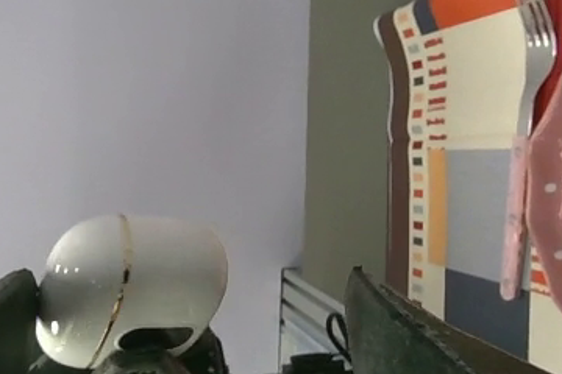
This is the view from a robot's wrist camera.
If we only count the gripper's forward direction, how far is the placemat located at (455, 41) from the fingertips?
approx. 32.1 cm
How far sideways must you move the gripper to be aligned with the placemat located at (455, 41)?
right: 19.6 cm
